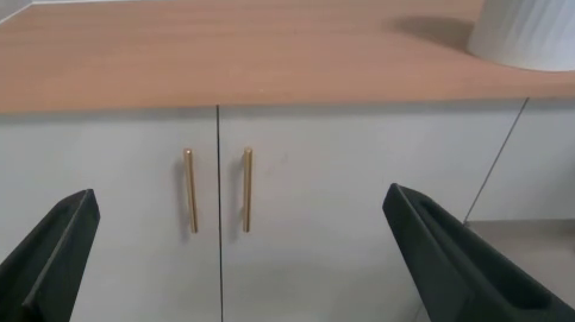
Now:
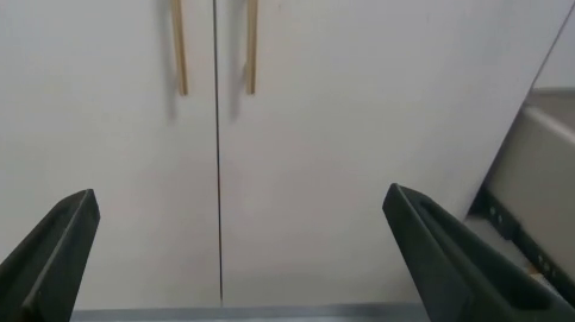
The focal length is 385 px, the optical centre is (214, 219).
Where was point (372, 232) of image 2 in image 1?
[347, 310]
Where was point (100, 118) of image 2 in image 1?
[128, 240]
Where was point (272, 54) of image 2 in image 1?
[263, 201]
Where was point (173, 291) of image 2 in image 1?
out of view
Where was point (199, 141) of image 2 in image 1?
[206, 255]
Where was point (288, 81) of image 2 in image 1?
[276, 217]
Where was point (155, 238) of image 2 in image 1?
[169, 316]
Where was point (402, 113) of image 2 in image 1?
[367, 235]
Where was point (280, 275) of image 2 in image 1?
out of view
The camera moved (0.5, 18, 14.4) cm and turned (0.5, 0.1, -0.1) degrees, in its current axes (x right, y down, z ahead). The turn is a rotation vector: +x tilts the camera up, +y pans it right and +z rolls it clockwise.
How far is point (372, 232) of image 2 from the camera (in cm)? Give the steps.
Same point in image 1: (347, 310)
Lens distortion: small
Without the rotation = (347, 310) rotated by (-0.5, -0.1, 0.1) degrees = (346, 314)
Parallax in y = 314 - 232 = 82 px
Pixels from centre = 314 - 219 = 95 px
Depth = (focal length * move down - pixels from centre * move ahead) / parallax = (385 * 18 - 95 * 14.4) / 82 = (6930 - 1368) / 82 = 5562 / 82 = 67.8 cm
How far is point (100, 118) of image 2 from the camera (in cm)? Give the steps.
Same point in image 1: (128, 240)
Lens distortion: small
Without the rotation = (128, 240) rotated by (-0.5, -0.1, 0.1) degrees = (127, 243)
Parallax in y = 243 - 118 = 125 px
Pixels from centre = 243 - 219 = 24 px
Depth = (focal length * move down - pixels from centre * move ahead) / parallax = (385 * 18 - 24 * 14.4) / 125 = (6930 - 345.6) / 125 = 6584.4 / 125 = 52.7 cm
